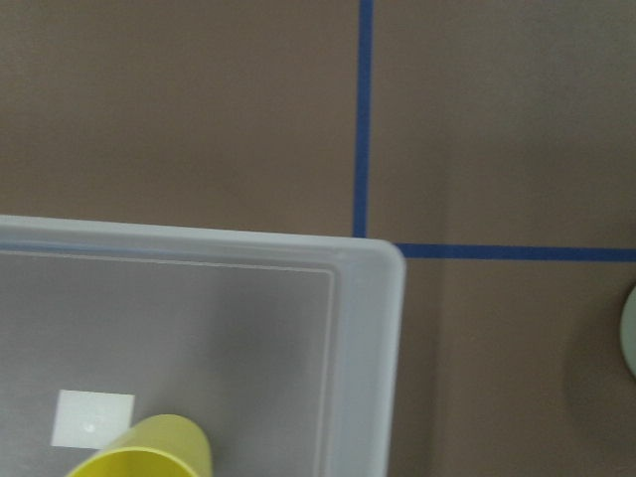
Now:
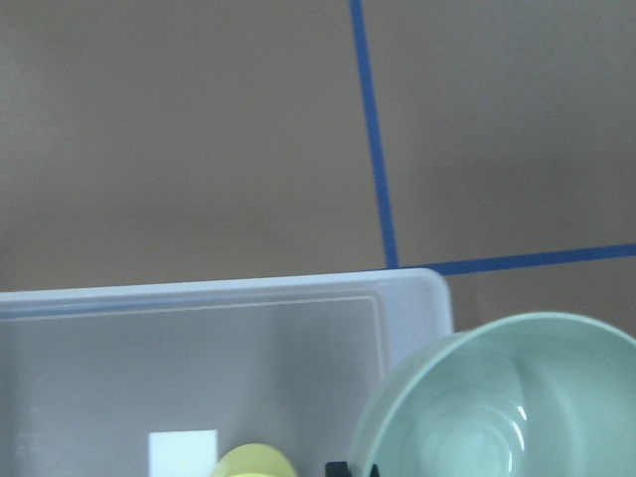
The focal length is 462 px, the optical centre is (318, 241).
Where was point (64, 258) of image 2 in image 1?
out of view
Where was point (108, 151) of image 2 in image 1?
out of view
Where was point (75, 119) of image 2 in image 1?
out of view
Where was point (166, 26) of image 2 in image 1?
out of view
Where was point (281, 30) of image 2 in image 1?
out of view
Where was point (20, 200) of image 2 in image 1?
out of view
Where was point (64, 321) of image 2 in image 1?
out of view
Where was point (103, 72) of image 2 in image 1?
out of view
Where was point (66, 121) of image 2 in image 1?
out of view
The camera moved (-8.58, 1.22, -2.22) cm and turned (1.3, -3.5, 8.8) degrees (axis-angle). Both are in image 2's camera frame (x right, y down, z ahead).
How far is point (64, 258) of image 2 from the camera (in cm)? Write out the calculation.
Match in image 1: out of view, so can't triangulate
Depth: about 31.5 cm
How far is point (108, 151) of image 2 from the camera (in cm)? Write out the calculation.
Match in image 1: out of view, so can't triangulate
Depth: about 32.4 cm
